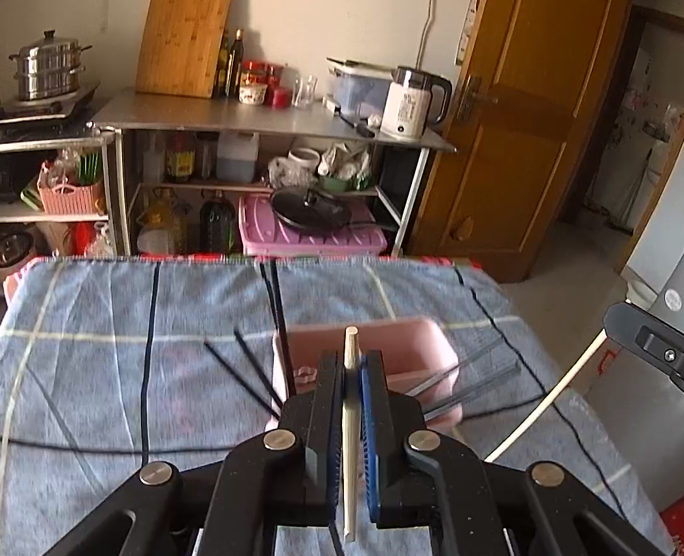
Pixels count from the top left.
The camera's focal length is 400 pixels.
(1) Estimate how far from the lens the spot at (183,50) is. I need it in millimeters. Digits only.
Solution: 1208
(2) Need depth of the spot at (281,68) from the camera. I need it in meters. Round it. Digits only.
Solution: 1.41
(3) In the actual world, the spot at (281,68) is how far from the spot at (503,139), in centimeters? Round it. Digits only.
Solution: 94
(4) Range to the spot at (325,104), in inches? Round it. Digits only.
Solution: 58
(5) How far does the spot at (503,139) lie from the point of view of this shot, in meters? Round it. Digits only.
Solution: 1.47
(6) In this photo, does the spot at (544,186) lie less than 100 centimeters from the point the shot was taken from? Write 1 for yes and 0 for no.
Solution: 0
